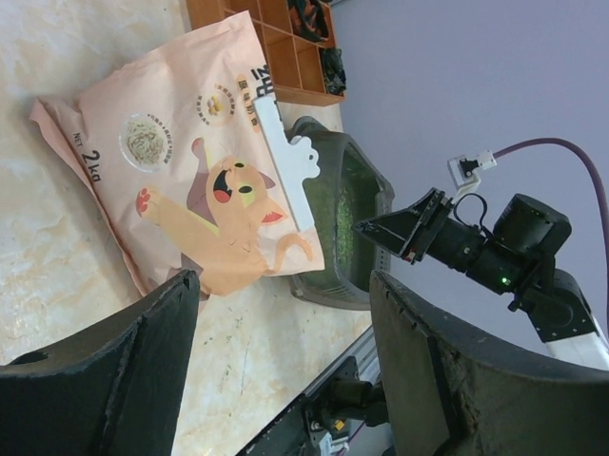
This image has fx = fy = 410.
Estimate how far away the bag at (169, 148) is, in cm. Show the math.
Real size ≈ 22.9 cm
Opposite edges: (138, 60), (220, 294)
Apparent size = √((220 - 138)² + (294 - 60)²) = 248 px
Distance = focal length × real size / apparent size = 410 × 22.9 / 248 = 37.9 cm
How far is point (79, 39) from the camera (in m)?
0.379
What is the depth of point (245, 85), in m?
0.385
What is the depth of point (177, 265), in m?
0.371
